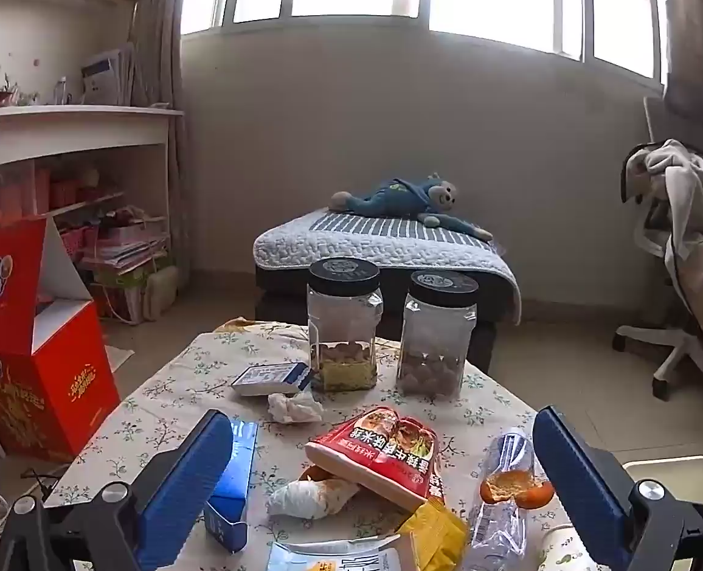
Estimate the true distance between the spot at (477,172) and the spot at (597,56). Use mm.
About 735 millimetres.

Identify the one closer to the camera: the spot at (576,380) or the spot at (477,172).
The spot at (576,380) is closer.

does the spot at (323,76) sit further than 800 millimetres away from the lens
(Y/N)
Y

